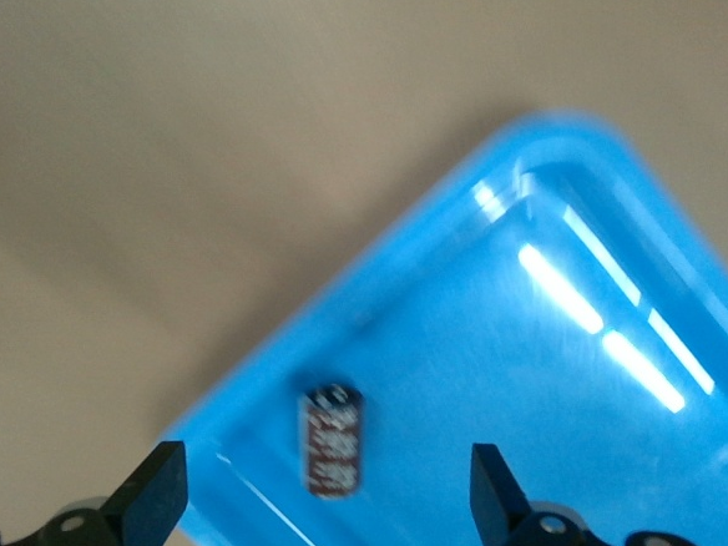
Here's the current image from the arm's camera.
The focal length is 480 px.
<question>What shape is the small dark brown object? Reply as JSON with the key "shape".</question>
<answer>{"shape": "cylinder"}</answer>
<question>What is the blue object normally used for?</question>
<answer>It is normally used for holding or carrying small items.</answer>
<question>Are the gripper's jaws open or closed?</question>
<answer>The gripper's jaws are open.</answer>
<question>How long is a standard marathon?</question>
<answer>About 42.2 kilometres</answer>
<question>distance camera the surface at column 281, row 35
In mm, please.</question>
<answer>209 millimeters</answer>
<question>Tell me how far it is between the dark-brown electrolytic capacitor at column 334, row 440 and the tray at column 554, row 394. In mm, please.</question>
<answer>108 millimeters</answer>
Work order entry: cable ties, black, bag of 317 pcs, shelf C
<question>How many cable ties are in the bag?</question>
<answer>317 pcs</answer>
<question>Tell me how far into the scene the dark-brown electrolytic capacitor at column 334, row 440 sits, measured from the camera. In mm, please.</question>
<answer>207 millimeters</answer>
